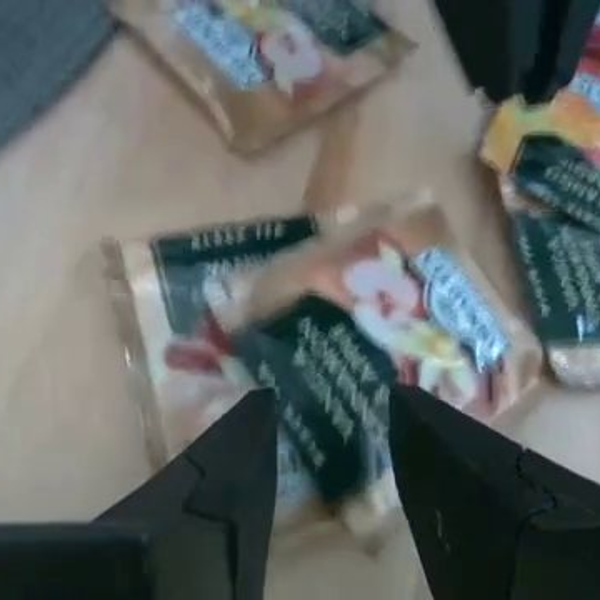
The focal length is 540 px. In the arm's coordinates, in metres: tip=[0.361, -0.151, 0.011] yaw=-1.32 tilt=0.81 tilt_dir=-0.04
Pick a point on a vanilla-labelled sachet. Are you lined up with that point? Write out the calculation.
Vanilla-labelled sachet: at (317, 340)
Where the gripper would land if lowered vertically: (320, 405)
Error right in the picture ≈ 0.001 m
Error up in the picture ≈ 0.014 m
Picture right, in the arm's axes = (cos(yaw), sin(yaw)) = (cos(-1.32), sin(-1.32)) = (0.248, -0.969)
Picture up, in the arm's axes = (-sin(yaw), cos(yaw)) = (0.969, 0.248)
Move = error right × picture right + error up × picture up = 0.001 × (0.248, -0.969) + 0.014 × (0.969, 0.248) = (0.014, 0.003) m
Target = tip + move = (0.361, -0.151) + (0.014, 0.003) = (0.375, -0.148) m
Distance to move = √(0.014² + 0.003²) = 0.014 m
Lined up (within 0.02 m)? 0.014 < 0.02, so yes
